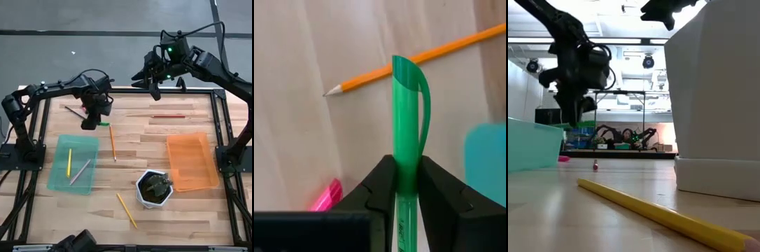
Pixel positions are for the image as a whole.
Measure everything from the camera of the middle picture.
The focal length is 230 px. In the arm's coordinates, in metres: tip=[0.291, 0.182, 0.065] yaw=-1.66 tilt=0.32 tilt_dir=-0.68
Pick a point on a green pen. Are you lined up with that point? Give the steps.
Green pen: pixel (406, 119)
Going straight down, the gripper lands at: (385, 143)
Offset right in the picture ≈ -0.005 m (measured parallel to the ground, though from here the point appears right of the landing spot)
Offset up in the picture ≈ 0.025 m
Picture right, in the arm's axes = (cos(yaw), sin(yaw)) = (cos(-1.66), sin(-1.66)) = (-0.089, -0.996)
Picture up, in the arm's axes = (-sin(yaw), cos(yaw)) = (0.996, -0.089)
Move = offset right * picture right + offset up * picture up = -0.005 * (-0.089, -0.996) + 0.025 * (0.996, -0.089) = (0.025, 0.003) m
Target = tip + move = (0.291, 0.182) + (0.025, 0.003) = (0.316, 0.185) m
Length of the move = sqrt(0.025^2 + 0.003^2) = 0.025 m
Lined up (within 0.02 m)? 0.025 >= 0.02, so no
